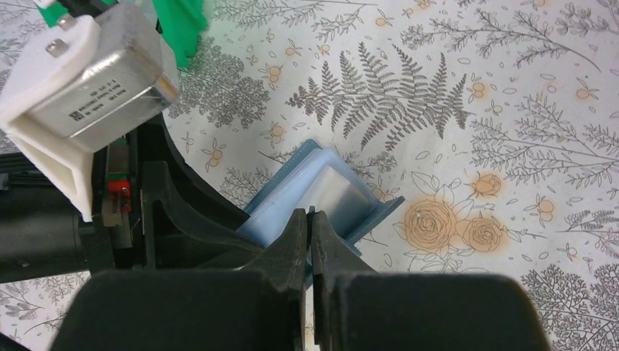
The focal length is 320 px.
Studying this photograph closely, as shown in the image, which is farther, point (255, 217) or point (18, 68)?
point (255, 217)

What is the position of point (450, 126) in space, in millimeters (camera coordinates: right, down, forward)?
(116, -44, 264)

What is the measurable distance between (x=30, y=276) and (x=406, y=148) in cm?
25.2

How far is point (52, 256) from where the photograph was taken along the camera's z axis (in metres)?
0.14

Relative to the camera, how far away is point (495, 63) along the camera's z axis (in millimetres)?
267

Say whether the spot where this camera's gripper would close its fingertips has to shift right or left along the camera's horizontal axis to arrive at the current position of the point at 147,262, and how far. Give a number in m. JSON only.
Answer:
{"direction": "left", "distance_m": 0.081}

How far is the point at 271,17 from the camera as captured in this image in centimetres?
31.1

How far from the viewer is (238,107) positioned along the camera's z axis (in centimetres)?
30.0

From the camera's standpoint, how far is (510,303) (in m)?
0.03

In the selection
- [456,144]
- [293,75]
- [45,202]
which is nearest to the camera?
[45,202]

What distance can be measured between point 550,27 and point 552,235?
0.17 meters

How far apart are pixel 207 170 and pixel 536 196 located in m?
0.28

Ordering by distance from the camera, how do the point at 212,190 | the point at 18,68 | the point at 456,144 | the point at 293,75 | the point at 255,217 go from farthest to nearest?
the point at 293,75
the point at 456,144
the point at 255,217
the point at 212,190
the point at 18,68

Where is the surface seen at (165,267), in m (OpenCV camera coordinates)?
(-0.083, 0.049, 0.177)

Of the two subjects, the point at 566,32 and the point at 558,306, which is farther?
the point at 566,32

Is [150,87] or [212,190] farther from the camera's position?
[212,190]

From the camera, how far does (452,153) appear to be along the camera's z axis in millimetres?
260

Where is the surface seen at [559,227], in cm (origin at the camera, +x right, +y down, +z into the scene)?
(18.8, 3.6, 23.8)

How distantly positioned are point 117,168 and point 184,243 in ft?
0.18

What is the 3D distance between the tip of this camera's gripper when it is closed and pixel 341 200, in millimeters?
74

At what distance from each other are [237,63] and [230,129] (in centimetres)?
6.7

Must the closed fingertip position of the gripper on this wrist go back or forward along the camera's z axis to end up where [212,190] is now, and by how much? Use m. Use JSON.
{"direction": "forward", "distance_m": 0.061}

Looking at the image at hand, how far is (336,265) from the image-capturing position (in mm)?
83

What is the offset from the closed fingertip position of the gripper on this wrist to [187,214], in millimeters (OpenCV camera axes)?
(-64, 0, 13)

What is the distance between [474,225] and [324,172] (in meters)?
0.13

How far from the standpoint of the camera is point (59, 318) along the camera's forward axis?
0.29 metres

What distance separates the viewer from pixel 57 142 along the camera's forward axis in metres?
0.10
